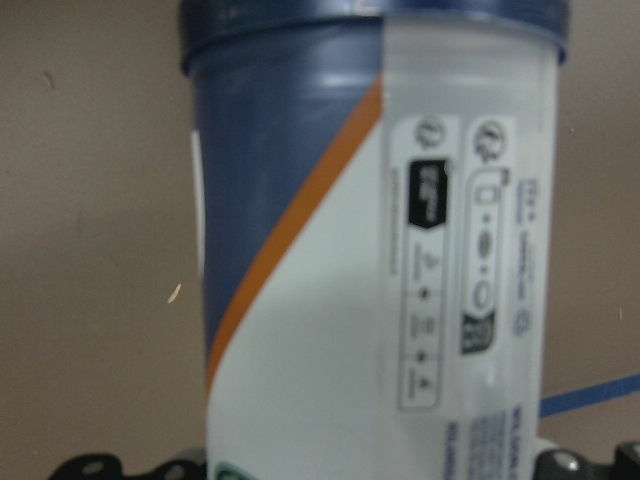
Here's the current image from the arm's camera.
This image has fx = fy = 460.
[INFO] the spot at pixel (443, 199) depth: 86 mm
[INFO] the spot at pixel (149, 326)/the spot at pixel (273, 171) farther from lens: the spot at pixel (149, 326)
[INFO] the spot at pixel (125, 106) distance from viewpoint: 191 mm
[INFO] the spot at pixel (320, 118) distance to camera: 76 mm
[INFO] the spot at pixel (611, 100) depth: 231 mm
